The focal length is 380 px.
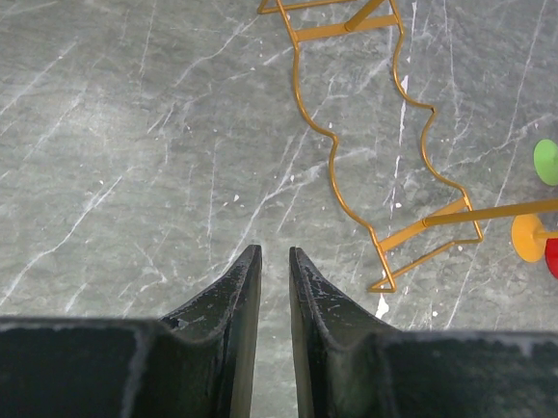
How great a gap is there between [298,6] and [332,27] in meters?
0.05

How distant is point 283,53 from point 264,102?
0.07 meters

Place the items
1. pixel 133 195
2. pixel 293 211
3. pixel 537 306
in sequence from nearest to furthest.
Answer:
pixel 133 195 < pixel 293 211 < pixel 537 306

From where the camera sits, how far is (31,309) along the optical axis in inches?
11.96

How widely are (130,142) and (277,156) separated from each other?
5.80 inches

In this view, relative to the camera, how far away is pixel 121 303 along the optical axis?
330 millimetres

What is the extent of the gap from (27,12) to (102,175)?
158 mm

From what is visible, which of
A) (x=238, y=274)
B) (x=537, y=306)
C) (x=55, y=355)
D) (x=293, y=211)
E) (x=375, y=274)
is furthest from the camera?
(x=537, y=306)

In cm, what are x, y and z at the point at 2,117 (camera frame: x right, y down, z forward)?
(-23.2, -7.6, 31.2)

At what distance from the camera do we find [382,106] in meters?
0.47

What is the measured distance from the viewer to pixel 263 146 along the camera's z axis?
401mm

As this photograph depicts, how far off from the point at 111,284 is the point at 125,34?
0.777 feet

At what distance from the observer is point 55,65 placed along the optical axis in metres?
0.33

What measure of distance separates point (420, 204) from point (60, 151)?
0.40m

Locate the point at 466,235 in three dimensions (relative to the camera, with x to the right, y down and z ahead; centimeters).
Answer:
(25.0, 3.5, 50.0)

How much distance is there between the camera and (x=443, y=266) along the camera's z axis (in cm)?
47.8

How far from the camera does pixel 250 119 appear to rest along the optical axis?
39.9 centimetres

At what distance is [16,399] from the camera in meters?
0.03

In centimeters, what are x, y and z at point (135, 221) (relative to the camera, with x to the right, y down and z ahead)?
(-13.1, 1.1, 34.3)

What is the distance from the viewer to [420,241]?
0.47m

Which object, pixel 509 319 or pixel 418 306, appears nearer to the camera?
pixel 418 306

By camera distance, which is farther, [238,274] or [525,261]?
[525,261]

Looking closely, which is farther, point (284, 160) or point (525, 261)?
point (525, 261)
